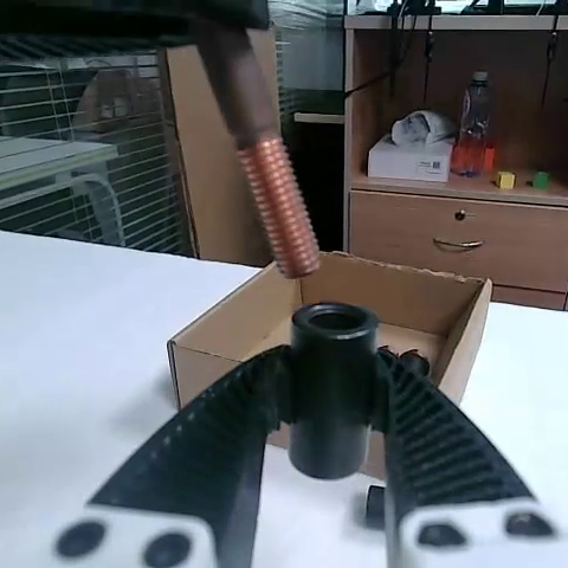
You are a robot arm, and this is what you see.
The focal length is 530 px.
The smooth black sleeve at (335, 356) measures 20 mm across.
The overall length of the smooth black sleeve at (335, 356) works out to 45 mm.
